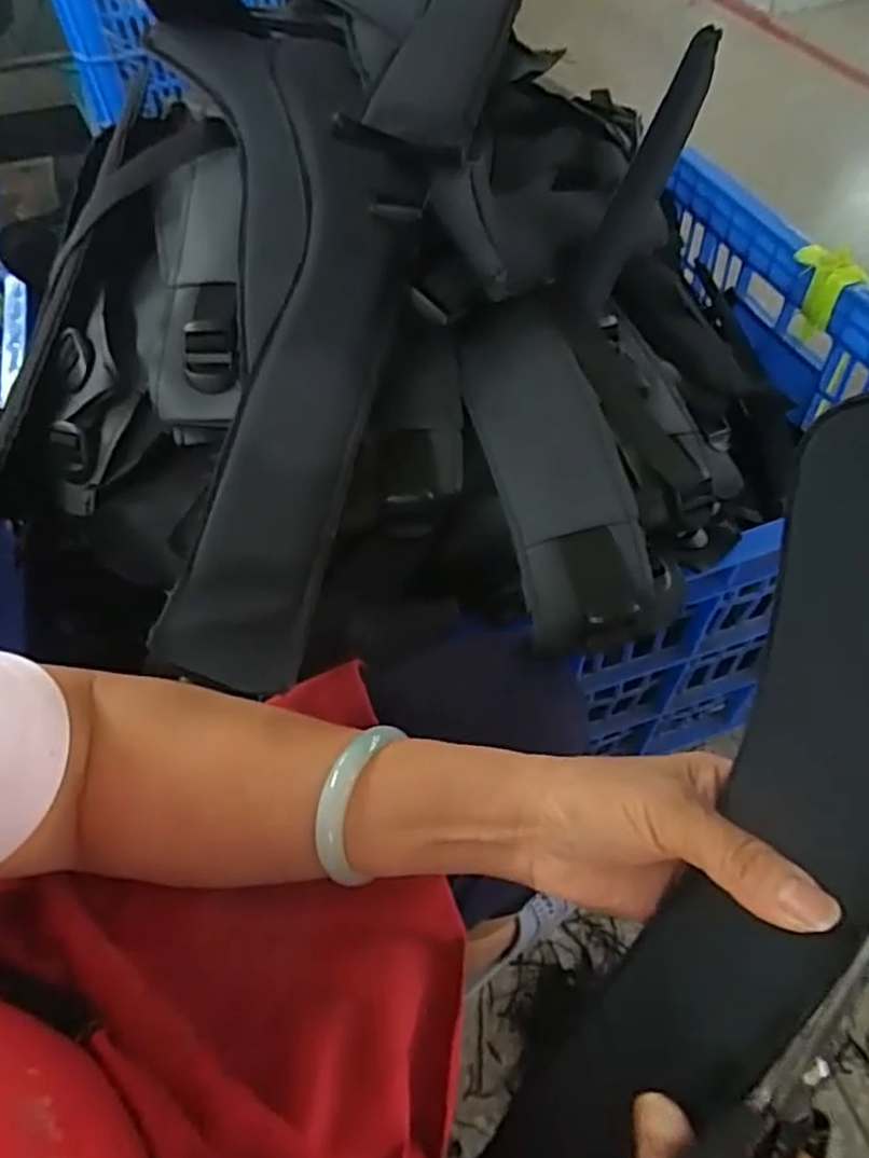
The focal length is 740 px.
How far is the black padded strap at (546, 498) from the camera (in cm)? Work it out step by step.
Edge pixels: (508, 302), (608, 642)
True size ≈ 19.6 cm
Size in pixels = √((608 − 508)² + (642 − 302)²) = 354 px
Distance from the camera = focal length × true size ÷ size in pixels = 740 × 19.6 ÷ 354 = 41.0 cm
